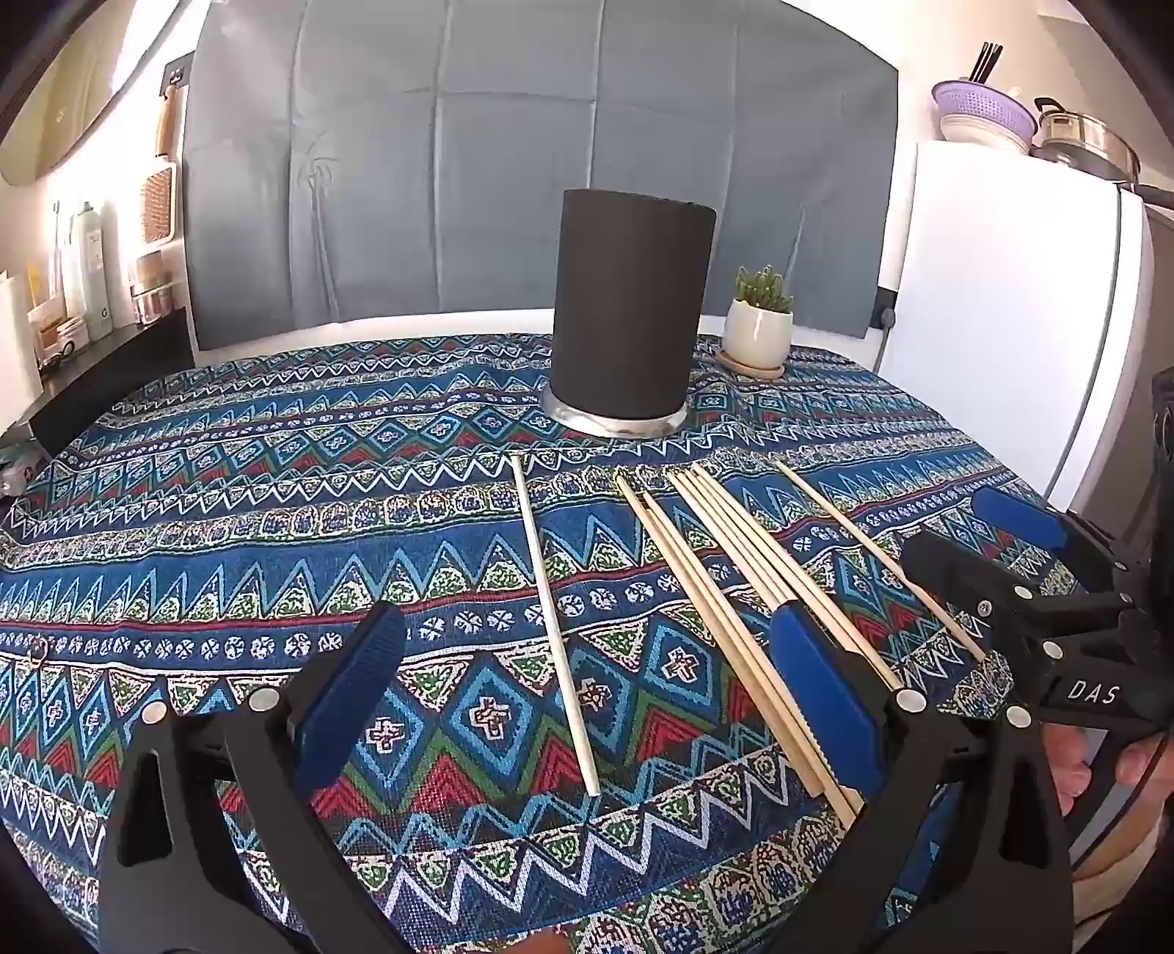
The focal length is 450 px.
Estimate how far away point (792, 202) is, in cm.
57.7
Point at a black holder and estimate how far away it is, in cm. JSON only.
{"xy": [630, 309], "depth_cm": 27.1}
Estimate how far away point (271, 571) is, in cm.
17.6
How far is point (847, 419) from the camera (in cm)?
39.7
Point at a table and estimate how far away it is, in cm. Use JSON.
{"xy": [219, 470], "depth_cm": 23.4}
